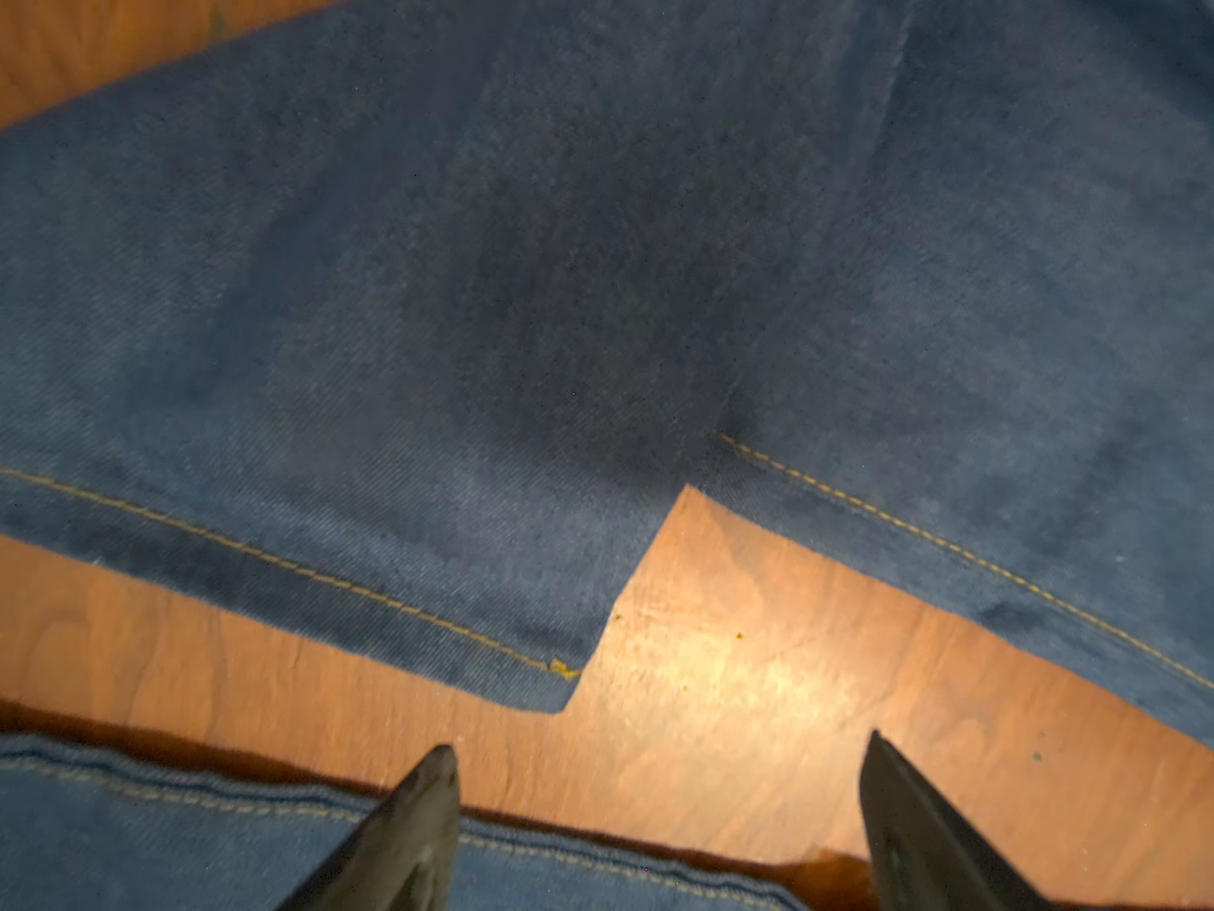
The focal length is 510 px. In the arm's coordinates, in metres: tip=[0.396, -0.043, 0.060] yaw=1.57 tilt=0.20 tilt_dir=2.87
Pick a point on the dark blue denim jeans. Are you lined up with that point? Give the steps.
Dark blue denim jeans: at (956, 276)
Spot straight below the gripper: (647, 620)
Gap right in the image ≈ 0.074 m
Gap up in the image ≈ 0.083 m
Image right, in the arm's axes = (cos(yaw), sin(yaw)) = (cos(1.57), sin(1.57)) = (0.001, 1.000)
Image up, in the arm's axes = (-sin(yaw), cos(yaw)) = (-1.000, 0.001)
Move = gap right * image right + gap up * image up = 0.074 * (0.001, 1.000) + 0.083 * (-1.000, 0.001) = (-0.083, 0.074) m
New position = tip + move = (0.396, -0.043) + (-0.083, 0.074) = (0.313, 0.031) m
Length of the move = sqrt((-0.083)^2 + 0.074^2) = 0.111 m
Lined up (within 0.02 m)? 0.111 >= 0.02, so no
